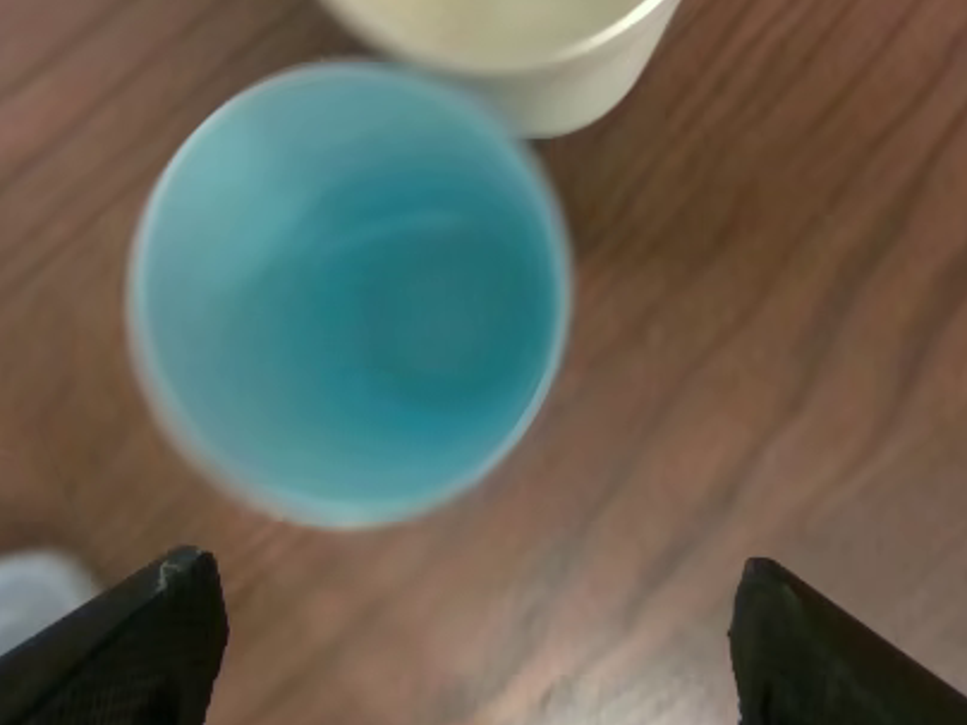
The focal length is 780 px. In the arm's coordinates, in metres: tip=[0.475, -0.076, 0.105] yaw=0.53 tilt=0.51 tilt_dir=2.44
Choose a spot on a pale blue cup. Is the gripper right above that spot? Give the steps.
Pale blue cup: pixel (348, 283)
Going straight down, the gripper lands at: (546, 491)
Offset right in the image ≈ -0.052 m
Offset up in the image ≈ 0.055 m
Image right, in the arm's axes = (cos(yaw), sin(yaw)) = (cos(0.53), sin(0.53)) = (0.863, 0.506)
Image up, in the arm's axes = (-sin(yaw), cos(yaw)) = (-0.506, 0.863)
Move = offset right · image right + offset up · image up = -0.052 · (0.863, 0.506) + 0.055 · (-0.506, 0.863) = (-0.073, 0.021) m
Target = tip + move = (0.475, -0.076) + (-0.073, 0.021) = (0.402, -0.055) m
Distance to move = √((-0.073)² + 0.021²) = 0.076 m
Lined up (within 0.02 m)? 0.076 ≥ 0.02, so no
